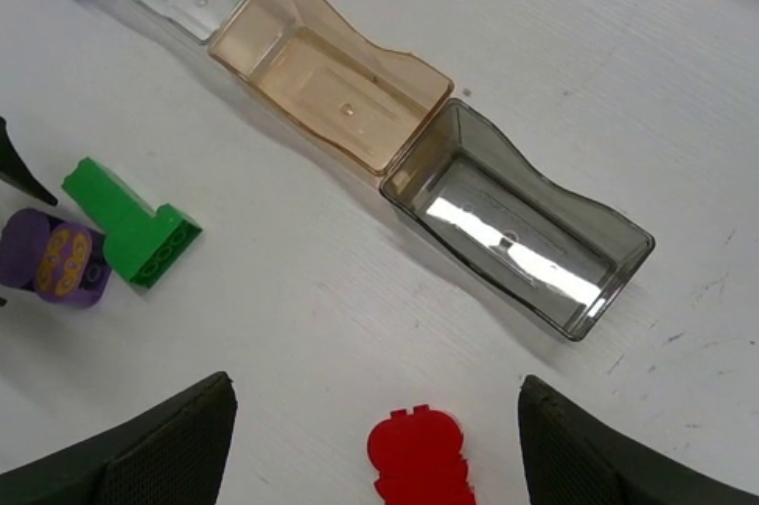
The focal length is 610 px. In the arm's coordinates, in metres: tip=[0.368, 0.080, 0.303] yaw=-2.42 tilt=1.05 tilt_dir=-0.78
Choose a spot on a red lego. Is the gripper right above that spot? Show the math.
Red lego: at (416, 449)
Where the gripper would land: (445, 405)
Error right in the picture ≈ -0.018 m
Error up in the picture ≈ -0.029 m
Picture right, in the arm's axes = (cos(yaw), sin(yaw)) = (cos(-2.42), sin(-2.42)) = (-0.751, -0.661)
Picture up, in the arm's axes = (-sin(yaw), cos(yaw)) = (0.661, -0.751)
Move = error right × picture right + error up × picture up = -0.018 × (-0.751, -0.661) + (-0.029) × (0.661, -0.751) = (-0.006, 0.034) m
Target = tip + move = (0.368, 0.080) + (-0.006, 0.034) = (0.362, 0.114) m
Distance to move = √((-0.006)² + 0.034²) = 0.035 m
Lined up (within 0.02 m)? 0.035 ≥ 0.02, so no
